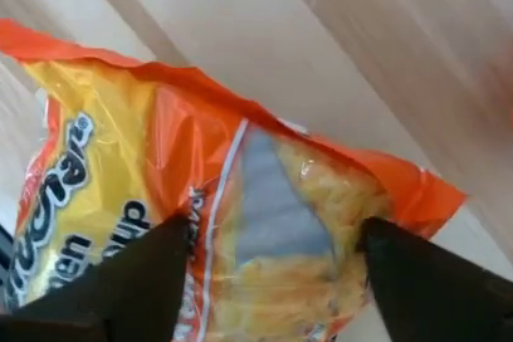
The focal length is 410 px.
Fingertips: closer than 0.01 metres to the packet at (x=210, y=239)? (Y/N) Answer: N.
